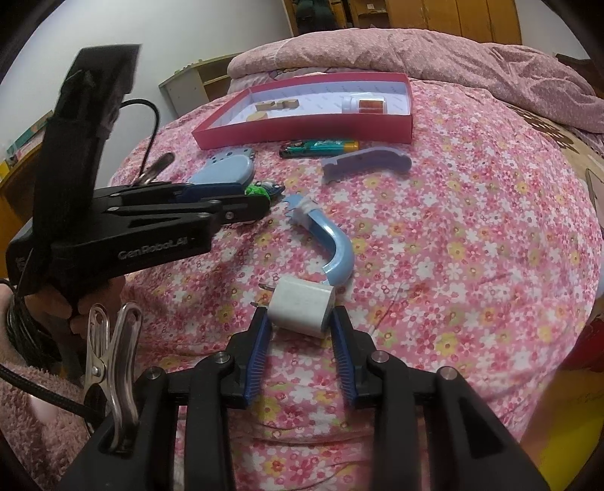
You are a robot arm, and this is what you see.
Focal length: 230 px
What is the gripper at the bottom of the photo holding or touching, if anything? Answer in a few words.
A small white block-like object
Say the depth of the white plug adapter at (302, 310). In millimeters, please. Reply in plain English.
Close to 107 mm.
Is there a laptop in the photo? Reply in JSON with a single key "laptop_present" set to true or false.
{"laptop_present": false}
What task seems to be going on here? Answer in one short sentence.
Someone seems to be using hand-held grippers to pick up small items from a bed, perhaps to put them in a box.
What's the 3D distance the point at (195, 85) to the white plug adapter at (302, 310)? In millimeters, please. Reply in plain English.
Estimated: 1663 mm.
